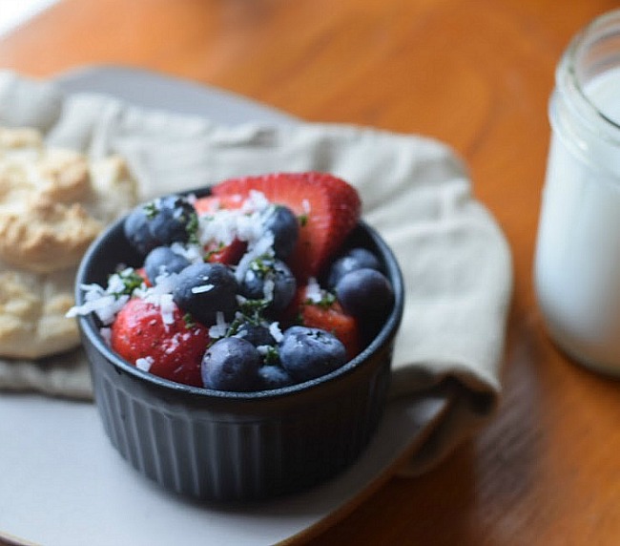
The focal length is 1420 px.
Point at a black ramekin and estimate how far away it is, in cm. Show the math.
Location: (236, 422)
Edge pixels: (95, 393), (379, 419)
Apparent size = sqrt((379 - 95)^2 + (419 - 393)^2) = 285 px
Actual size: about 7.6 cm
Distance from the camera = focal length * actual size / apparent size = 1420 * 7.6 / 285 = 37.9 cm
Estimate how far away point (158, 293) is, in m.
0.379
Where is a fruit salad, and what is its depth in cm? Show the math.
Location: (244, 283)
Edge pixels: (70, 312), (379, 261)
Apparent size = sqrt((379 - 70)^2 + (312 - 261)^2) = 313 px
Actual size: about 8.5 cm
Distance from the camera = focal length * actual size / apparent size = 1420 * 8.5 / 313 = 38.6 cm
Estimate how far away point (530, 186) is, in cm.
51.2
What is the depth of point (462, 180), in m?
0.491
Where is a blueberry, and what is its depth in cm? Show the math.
Location: (160, 223)
Edge pixels: (125, 235), (195, 211)
Apparent size = sqrt((195 - 125)^2 + (235 - 211)^2) = 74 px
Actual size: about 2.1 cm
Distance from the camera = focal length * actual size / apparent size = 1420 * 2.1 / 74 = 40.3 cm
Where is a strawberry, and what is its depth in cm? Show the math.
Location: (311, 208)
Edge pixels: (229, 179), (345, 237)
Apparent size = sqrt((345 - 229)^2 + (237 - 179)^2) = 130 px
Actual size: about 3.7 cm
Distance from the camera = focal length * actual size / apparent size = 1420 * 3.7 / 130 = 40.4 cm
